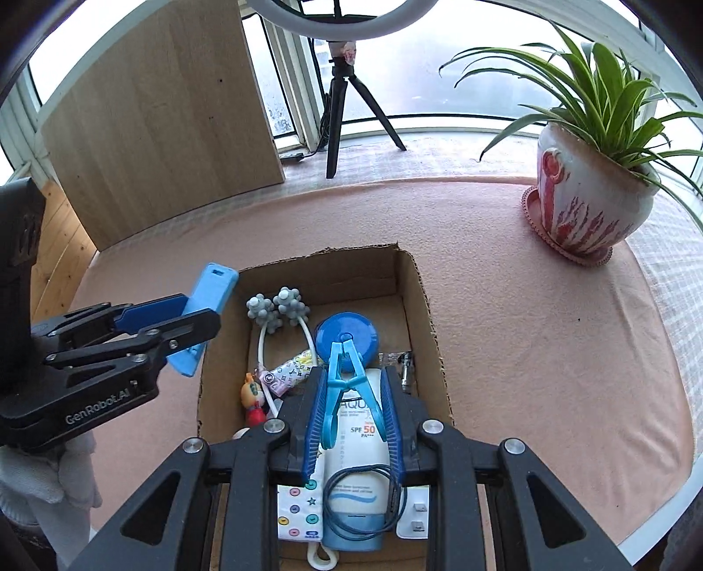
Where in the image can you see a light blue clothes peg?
(349, 387)

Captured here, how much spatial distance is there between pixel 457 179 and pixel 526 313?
228 mm

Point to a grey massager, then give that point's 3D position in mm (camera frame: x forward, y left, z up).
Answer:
(288,301), at (221, 54, 1)

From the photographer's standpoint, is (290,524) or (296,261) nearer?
(290,524)

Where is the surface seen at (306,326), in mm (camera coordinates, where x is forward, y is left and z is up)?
(237, 42, -20)

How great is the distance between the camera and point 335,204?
354mm

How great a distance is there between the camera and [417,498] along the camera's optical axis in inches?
5.03

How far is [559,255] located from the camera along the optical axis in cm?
26.3

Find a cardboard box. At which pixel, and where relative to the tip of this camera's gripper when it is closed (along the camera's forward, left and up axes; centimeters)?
(417, 307), offset (7.5, -4.8, 3.3)

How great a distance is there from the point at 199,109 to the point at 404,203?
1.171 feet

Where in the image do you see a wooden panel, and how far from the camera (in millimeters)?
(162, 119), 284 millimeters

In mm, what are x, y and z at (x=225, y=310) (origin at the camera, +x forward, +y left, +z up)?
(219, 113, -6)

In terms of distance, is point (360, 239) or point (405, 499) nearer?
point (405, 499)

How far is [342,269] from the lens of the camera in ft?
0.771

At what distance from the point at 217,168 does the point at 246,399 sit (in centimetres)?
38.1

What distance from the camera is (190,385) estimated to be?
0.810ft

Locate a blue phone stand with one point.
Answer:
(205, 303)

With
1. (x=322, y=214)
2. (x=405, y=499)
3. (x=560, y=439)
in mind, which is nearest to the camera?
(x=405, y=499)

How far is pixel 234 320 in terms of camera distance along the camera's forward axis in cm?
23.4

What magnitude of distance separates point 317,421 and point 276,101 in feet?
1.871

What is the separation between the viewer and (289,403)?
0.091m

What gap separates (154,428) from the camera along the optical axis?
22.3 cm

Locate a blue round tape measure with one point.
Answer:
[346,335]
